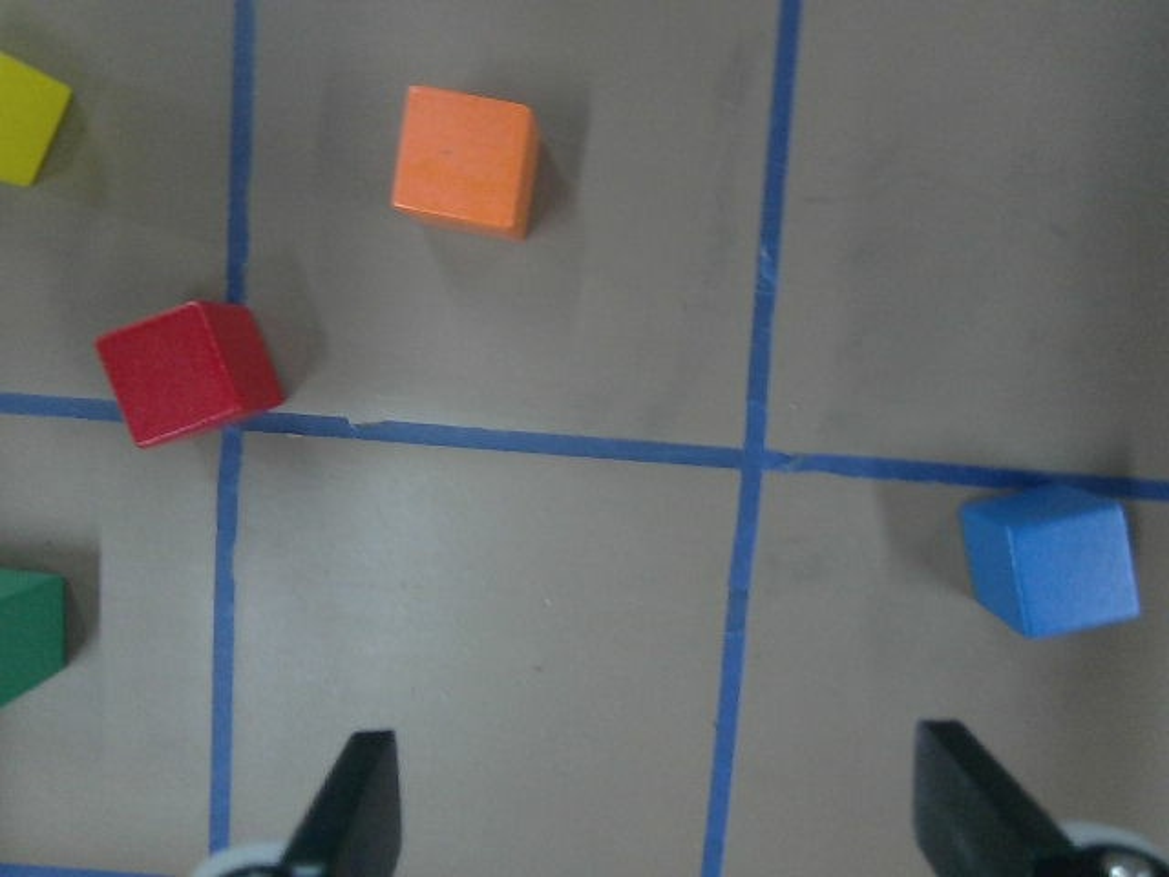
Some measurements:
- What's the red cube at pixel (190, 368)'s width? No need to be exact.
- 6 cm
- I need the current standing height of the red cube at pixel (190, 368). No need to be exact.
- 5 cm
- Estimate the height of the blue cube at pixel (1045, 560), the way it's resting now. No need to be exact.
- 5 cm
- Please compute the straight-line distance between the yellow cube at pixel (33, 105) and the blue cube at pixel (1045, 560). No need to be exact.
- 47 cm
